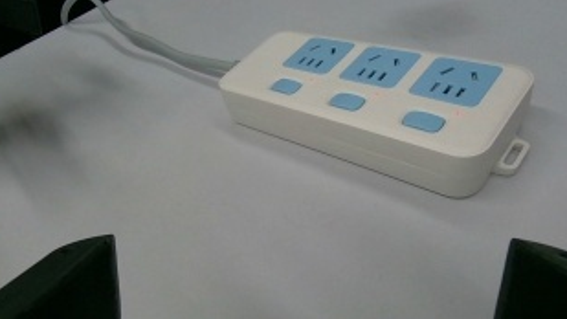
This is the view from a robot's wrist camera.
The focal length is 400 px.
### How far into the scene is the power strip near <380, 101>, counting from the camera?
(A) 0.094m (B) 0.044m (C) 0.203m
(C) 0.203m

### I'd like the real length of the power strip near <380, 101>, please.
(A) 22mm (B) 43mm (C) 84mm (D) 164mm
(D) 164mm

